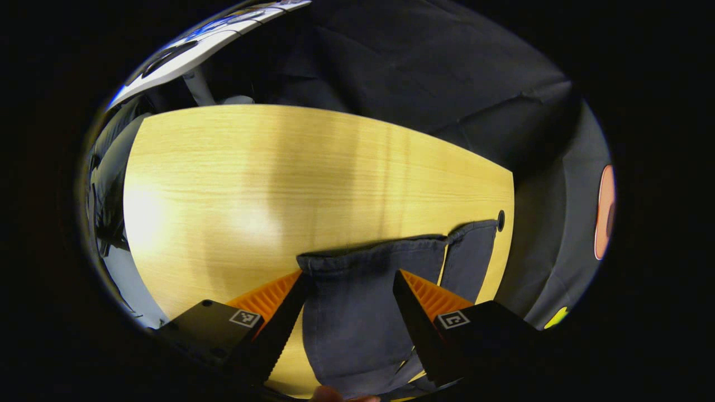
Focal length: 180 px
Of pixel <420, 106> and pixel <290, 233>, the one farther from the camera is pixel <420, 106>.
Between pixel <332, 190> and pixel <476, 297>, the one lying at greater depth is pixel <476, 297>.
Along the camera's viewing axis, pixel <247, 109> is 5 in out.
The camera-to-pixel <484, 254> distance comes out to 11 in.
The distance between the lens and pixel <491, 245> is 12 in.
